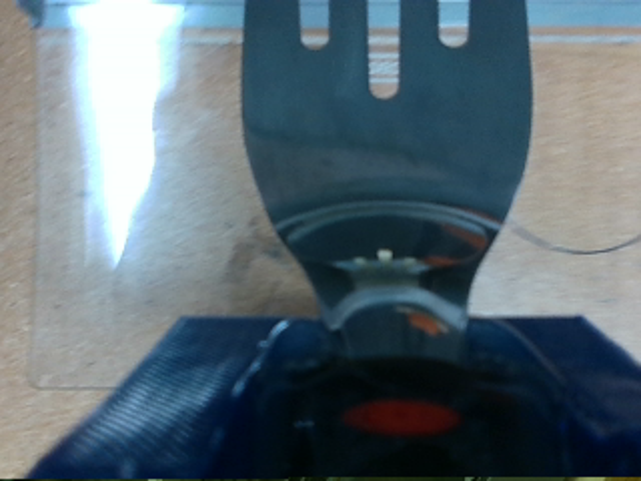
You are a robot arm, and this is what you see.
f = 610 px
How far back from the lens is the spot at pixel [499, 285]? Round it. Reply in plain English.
13 inches.

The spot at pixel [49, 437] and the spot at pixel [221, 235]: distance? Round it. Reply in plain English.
About 5 inches, straight-line.

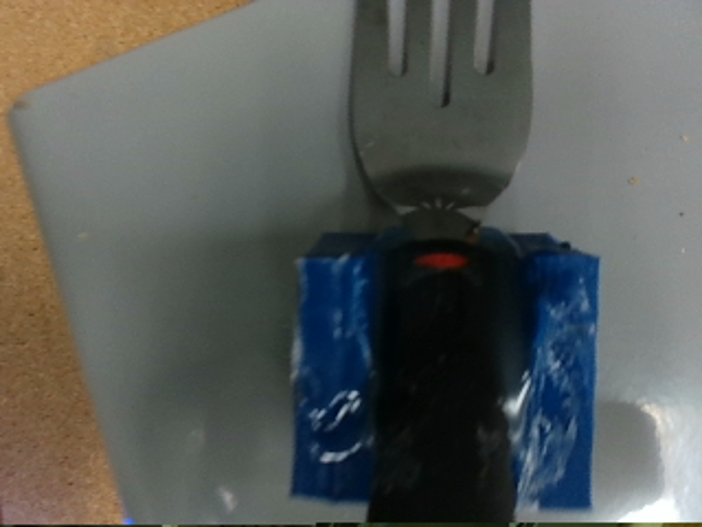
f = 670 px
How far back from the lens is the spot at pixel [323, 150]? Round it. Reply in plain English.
6 inches.

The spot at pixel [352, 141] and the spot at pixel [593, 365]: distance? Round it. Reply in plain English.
About 3 inches, straight-line.

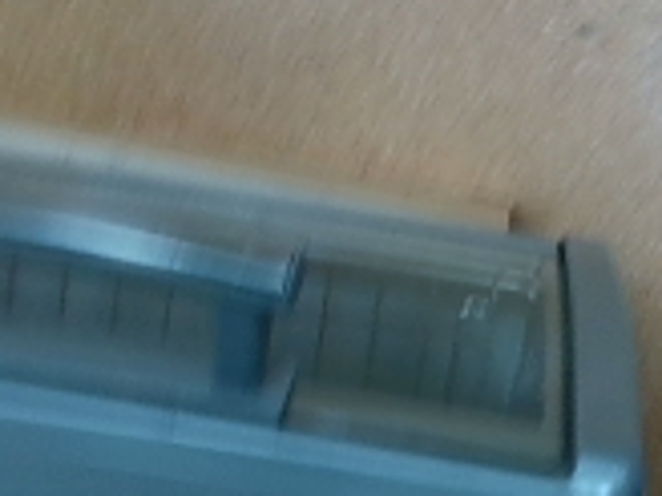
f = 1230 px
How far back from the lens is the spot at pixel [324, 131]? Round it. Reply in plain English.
22 inches.

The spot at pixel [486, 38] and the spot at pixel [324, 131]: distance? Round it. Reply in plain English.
About 3 inches, straight-line.

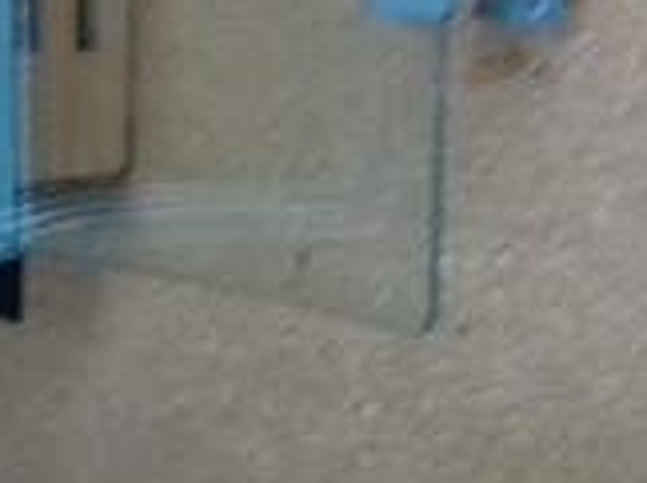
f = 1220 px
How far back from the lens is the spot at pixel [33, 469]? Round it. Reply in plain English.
19 inches.

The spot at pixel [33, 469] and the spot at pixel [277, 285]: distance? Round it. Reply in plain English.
About 6 inches, straight-line.

